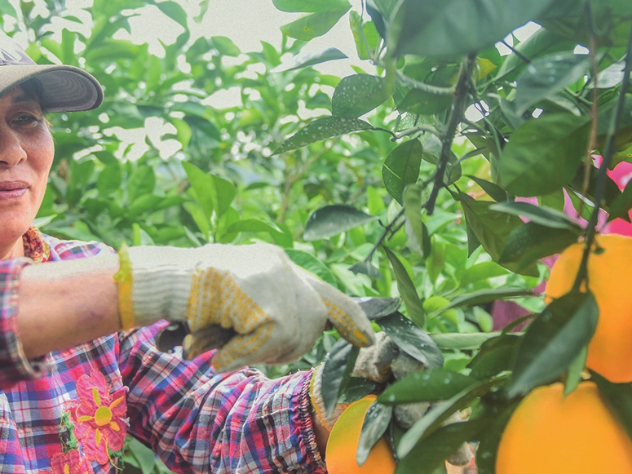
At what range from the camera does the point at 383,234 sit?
27.0 inches

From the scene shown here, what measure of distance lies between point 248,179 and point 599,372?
1.76 m

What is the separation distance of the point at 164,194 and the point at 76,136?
299 millimetres

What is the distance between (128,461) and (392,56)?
132cm

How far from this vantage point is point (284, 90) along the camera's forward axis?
2202mm

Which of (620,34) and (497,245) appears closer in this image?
(620,34)

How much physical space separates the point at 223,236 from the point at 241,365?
0.76 m

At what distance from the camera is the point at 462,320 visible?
1608mm

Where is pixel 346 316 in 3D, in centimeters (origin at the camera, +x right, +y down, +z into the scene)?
(3, 8, 71)

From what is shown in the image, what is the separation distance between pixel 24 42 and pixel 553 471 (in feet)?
6.65

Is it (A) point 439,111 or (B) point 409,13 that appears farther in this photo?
(A) point 439,111

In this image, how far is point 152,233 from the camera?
5.28ft

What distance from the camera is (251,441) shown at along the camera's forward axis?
3.85ft

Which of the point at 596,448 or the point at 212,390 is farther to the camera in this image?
the point at 212,390

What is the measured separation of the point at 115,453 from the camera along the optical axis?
3.73 feet

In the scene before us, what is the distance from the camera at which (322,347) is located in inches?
54.8

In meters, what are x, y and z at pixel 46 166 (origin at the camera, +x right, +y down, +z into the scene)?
(-0.46, -0.12, 1.14)

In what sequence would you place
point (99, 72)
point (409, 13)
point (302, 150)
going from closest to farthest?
point (409, 13) < point (99, 72) < point (302, 150)

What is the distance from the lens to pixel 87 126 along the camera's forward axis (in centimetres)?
183

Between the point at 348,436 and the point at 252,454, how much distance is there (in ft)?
1.59

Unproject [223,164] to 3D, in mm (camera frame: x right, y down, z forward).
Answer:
(-313, -246, 2289)

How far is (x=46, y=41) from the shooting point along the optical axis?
1.68m

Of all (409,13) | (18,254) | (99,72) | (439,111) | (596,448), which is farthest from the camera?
(99,72)
